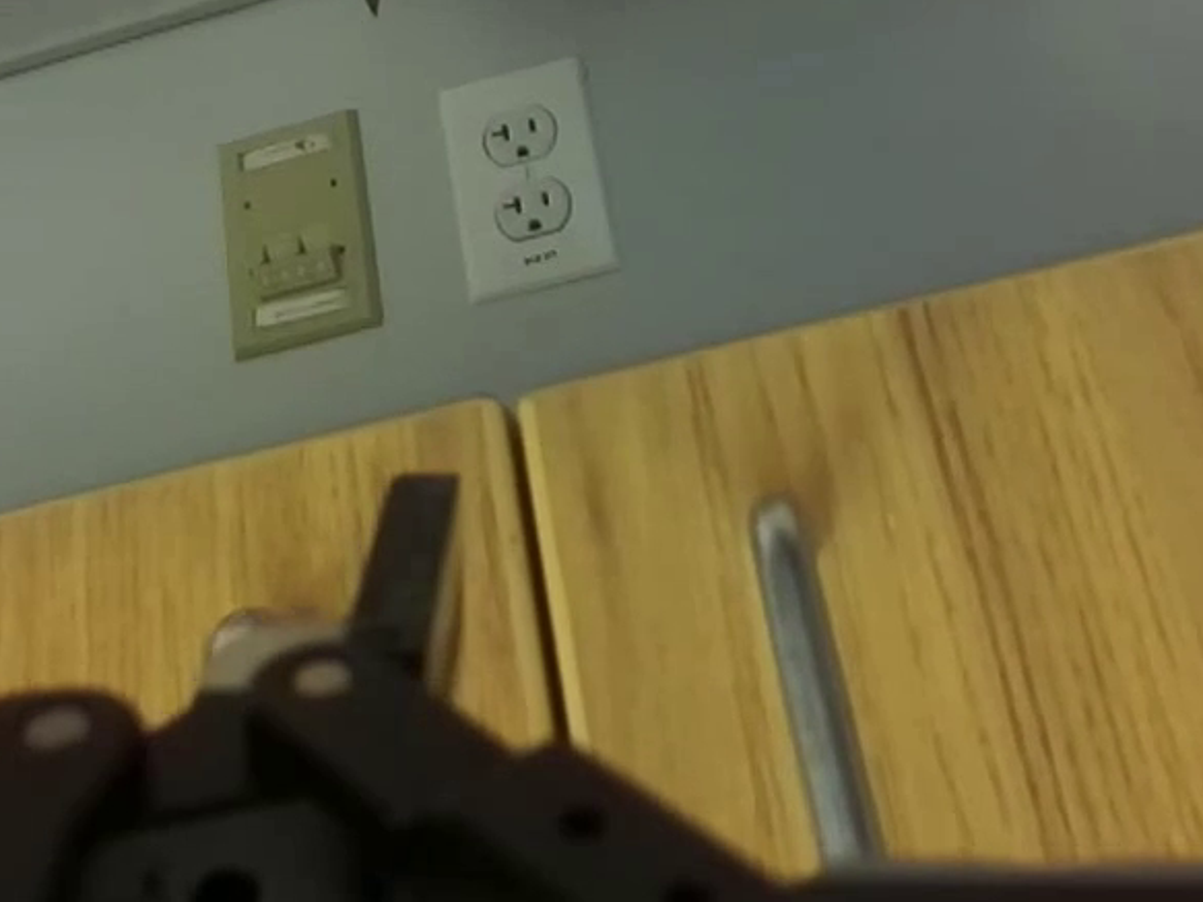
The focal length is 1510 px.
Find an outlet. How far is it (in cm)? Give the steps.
Location: (518, 131)
Opposite edges: (453, 193), (597, 166)
Size in pixels = √((597 − 453)² + (193 − 166)²) = 147 px
Physical size ≈ 6.6 cm
Distance from the camera = focal length × physical size / size in pixels = 1510 × 6.6 / 147 = 67.8 cm
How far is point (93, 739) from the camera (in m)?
0.107
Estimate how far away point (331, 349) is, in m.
0.668
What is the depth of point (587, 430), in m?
0.243
